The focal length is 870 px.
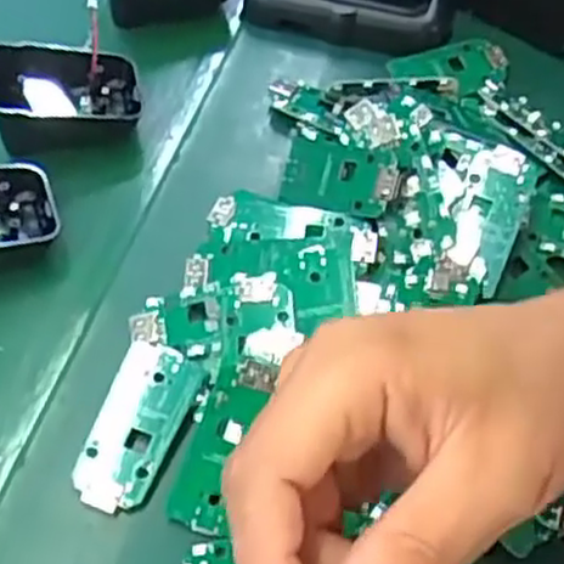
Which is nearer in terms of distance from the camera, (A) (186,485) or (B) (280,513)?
(B) (280,513)

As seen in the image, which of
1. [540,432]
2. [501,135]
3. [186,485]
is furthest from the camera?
[501,135]

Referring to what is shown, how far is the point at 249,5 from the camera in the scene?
456 millimetres

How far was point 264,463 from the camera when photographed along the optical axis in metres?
0.20

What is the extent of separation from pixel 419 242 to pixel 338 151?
0.05 meters

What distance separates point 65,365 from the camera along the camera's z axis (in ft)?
1.20

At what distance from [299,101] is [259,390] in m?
0.16

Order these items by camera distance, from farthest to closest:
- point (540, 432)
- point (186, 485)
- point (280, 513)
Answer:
point (186, 485) > point (540, 432) > point (280, 513)

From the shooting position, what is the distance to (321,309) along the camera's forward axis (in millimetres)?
347

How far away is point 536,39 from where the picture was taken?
0.47 metres

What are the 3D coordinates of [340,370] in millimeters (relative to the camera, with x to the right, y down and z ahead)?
(15, 21, 215)

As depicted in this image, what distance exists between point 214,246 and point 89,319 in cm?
6.1

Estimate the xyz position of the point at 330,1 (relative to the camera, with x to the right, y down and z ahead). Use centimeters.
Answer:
(2.5, -14.5, 44.4)

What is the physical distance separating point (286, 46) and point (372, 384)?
11.08 inches

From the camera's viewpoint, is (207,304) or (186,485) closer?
(186,485)

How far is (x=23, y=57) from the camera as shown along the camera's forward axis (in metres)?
0.41

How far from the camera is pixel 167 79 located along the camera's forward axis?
0.47 meters

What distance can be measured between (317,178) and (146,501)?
15.4 cm

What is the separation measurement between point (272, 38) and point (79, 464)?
24.2 cm

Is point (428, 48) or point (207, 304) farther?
point (428, 48)

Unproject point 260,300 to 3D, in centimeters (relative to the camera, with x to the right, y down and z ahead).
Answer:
(-0.8, 0.7, 34.9)

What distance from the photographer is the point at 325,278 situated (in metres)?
0.35

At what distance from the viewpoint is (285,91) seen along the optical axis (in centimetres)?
42.7
